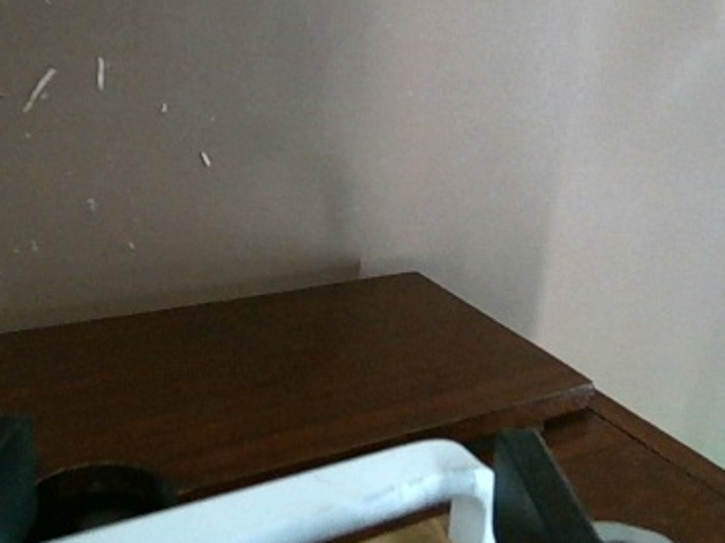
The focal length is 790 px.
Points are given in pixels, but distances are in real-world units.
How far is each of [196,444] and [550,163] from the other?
0.239m

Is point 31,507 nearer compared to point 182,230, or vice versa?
point 31,507

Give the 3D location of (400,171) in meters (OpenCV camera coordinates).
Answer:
(0.016, -0.043, 0.341)

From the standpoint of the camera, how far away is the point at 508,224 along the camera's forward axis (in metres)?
0.387

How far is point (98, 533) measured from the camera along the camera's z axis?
0.465 feet

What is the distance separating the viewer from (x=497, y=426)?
9.75 inches

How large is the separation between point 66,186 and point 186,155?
0.045 metres

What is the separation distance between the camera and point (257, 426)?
0.756 ft

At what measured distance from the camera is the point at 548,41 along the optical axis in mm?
360

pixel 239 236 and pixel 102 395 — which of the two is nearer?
pixel 102 395

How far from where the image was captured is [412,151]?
341 mm

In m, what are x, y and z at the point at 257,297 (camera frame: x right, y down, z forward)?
(-0.042, 0.010, 0.313)

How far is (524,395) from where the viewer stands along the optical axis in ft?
0.863

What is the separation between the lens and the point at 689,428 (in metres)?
0.532

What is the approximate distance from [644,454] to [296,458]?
0.104 metres

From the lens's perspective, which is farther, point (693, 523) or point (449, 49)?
point (449, 49)

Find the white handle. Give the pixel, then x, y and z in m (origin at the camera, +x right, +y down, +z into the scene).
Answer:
(231,539), at (-0.025, 0.050, 0.149)

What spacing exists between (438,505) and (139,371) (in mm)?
108
